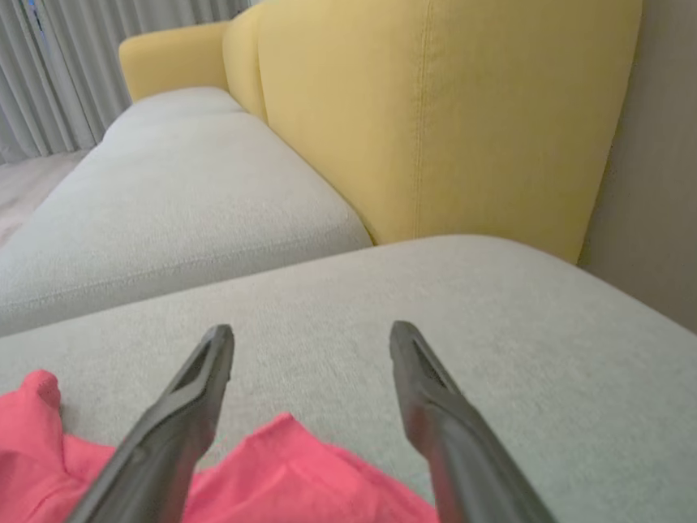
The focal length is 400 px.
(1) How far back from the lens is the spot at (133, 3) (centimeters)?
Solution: 279.9 cm
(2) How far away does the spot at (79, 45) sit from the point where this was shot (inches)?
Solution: 109.2 in
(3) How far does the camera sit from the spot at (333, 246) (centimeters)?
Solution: 55.1 cm
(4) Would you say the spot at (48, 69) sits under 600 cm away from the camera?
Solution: yes
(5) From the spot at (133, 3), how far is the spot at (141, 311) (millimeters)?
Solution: 3358 mm
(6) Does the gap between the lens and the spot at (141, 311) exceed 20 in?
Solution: no
